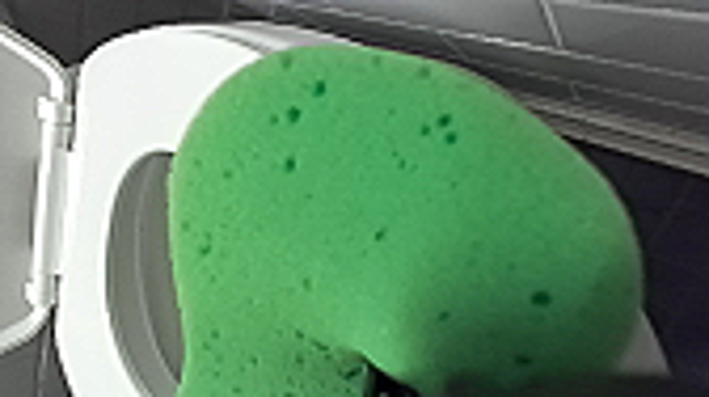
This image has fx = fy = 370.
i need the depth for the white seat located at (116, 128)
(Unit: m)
0.297 metres
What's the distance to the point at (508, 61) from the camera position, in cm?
28.7 centimetres
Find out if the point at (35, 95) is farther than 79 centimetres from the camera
nope
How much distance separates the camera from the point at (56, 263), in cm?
35.2 centimetres
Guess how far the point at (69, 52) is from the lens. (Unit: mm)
579 millimetres
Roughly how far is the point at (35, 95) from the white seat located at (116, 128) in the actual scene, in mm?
99 millimetres
